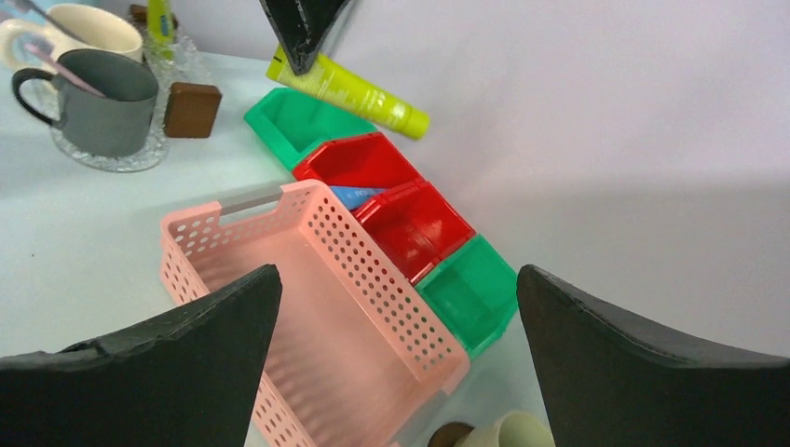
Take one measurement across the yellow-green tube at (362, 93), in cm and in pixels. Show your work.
Actual span ≈ 14.9 cm
Edge pixels: (273, 56), (429, 122)
Span in the image = sqrt((429 - 273)^2 + (122 - 56)^2) = 169 px
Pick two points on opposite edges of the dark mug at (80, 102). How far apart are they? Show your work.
Actual span ≈ 10.6 cm
Edge pixels: (72, 142), (92, 50)
Span in the image = sqrt((92 - 72)^2 + (142 - 50)^2) = 94 px
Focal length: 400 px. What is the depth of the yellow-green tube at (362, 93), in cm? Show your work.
Distance = focal length * actual span / span in the image = 400 * 14.9 / 169 = 35.3 cm
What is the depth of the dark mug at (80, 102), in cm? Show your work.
Distance = focal length * actual span / span in the image = 400 * 10.6 / 94 = 45.1 cm
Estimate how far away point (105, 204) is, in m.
0.432
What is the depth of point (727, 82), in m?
0.500
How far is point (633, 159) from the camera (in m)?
0.578
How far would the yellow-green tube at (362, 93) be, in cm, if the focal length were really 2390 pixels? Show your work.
Distance = focal length * actual span / span in the image = 2390 * 14.9 / 169 = 210.7 cm
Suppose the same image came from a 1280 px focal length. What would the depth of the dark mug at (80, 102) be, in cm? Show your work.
Distance = focal length * actual span / span in the image = 1280 * 10.6 / 94 = 144.3 cm
